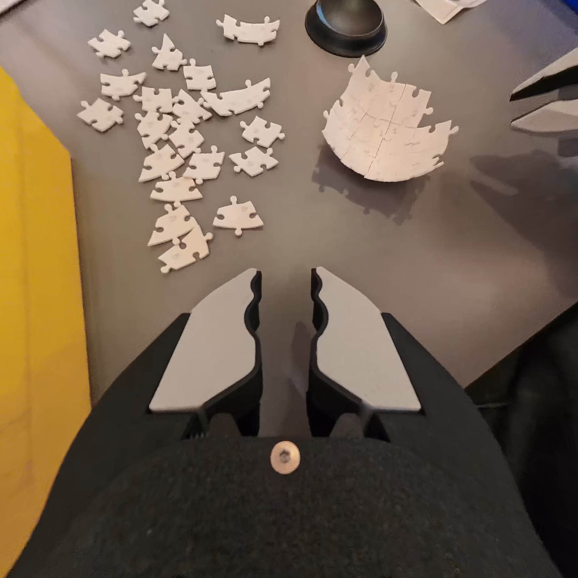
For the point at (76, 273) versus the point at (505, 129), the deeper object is the point at (505, 129).
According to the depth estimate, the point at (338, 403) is 6.8 cm from the camera.
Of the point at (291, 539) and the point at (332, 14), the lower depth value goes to the point at (291, 539).
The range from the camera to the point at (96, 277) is 18.2 cm.
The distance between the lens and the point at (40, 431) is 11.8 cm.
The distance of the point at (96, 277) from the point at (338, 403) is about 19.9 cm.
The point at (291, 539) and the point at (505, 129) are 36.7 cm apart.
